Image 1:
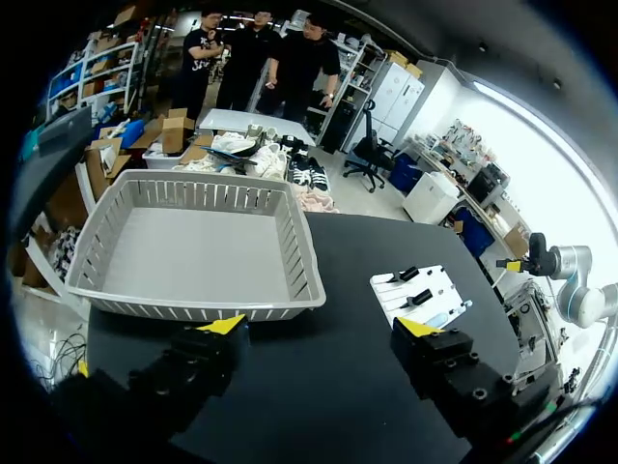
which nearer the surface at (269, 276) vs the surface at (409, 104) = surface at (269, 276)
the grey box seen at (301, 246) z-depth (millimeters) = 288
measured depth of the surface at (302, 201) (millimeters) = 778
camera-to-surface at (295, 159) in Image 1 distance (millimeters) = 1001
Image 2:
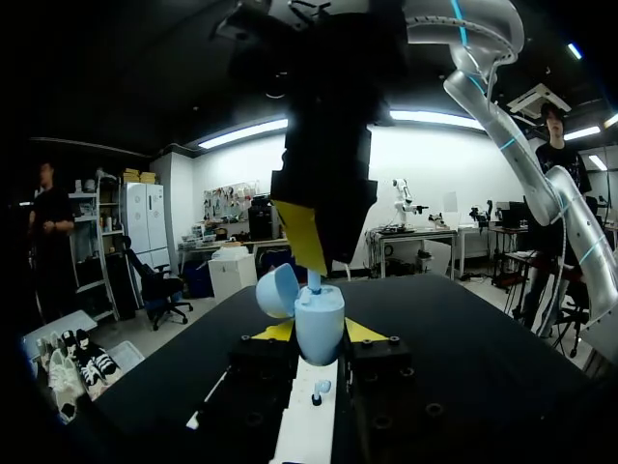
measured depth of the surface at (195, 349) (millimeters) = 287
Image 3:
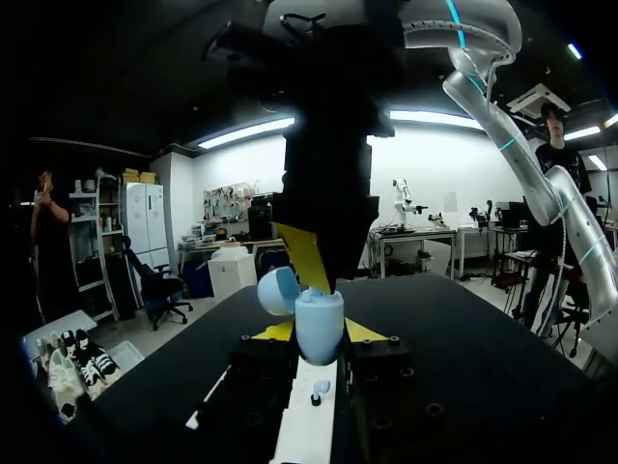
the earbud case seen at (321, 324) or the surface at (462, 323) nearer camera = earbud case seen at (321, 324)
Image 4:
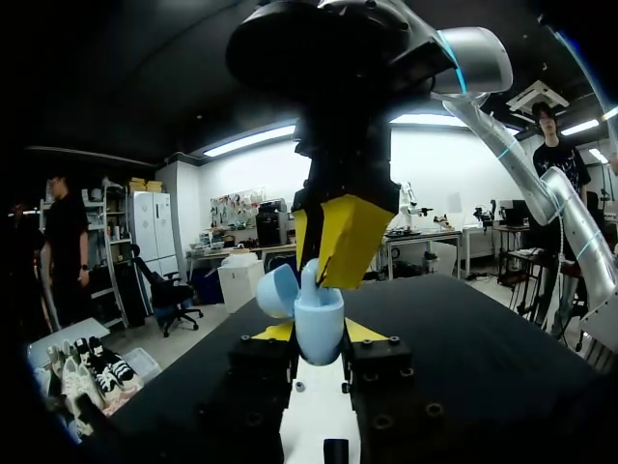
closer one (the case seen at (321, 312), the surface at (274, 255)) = case seen at (321, 312)
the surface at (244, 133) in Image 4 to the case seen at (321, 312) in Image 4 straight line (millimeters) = 3557
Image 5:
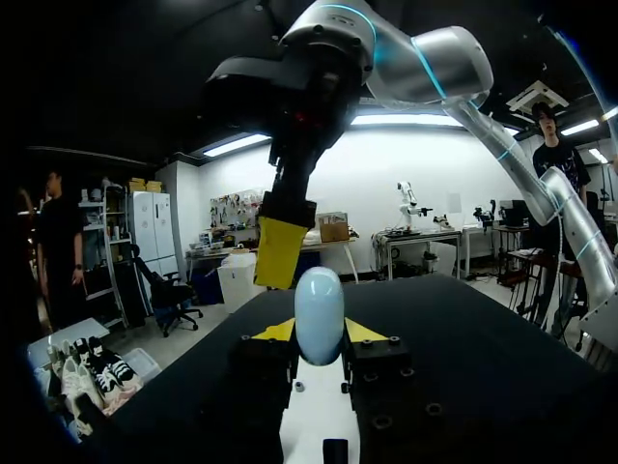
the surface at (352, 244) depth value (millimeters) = 3133
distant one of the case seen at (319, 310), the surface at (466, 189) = surface at (466, 189)
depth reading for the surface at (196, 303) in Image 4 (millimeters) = 2667
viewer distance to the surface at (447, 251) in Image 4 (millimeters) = 2419
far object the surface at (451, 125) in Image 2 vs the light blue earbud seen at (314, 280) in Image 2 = surface at (451, 125) in Image 2
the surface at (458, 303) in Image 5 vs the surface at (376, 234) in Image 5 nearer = surface at (458, 303) in Image 5
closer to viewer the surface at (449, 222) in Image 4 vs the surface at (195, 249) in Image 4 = surface at (449, 222) in Image 4
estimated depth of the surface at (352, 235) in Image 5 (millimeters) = 2836
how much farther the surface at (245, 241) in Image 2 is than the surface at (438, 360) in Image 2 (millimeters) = 2730
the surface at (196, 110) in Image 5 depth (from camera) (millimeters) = 2424
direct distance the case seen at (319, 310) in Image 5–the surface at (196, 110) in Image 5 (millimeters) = 3931
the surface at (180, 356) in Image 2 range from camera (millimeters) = 258
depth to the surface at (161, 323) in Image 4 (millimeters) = 1859
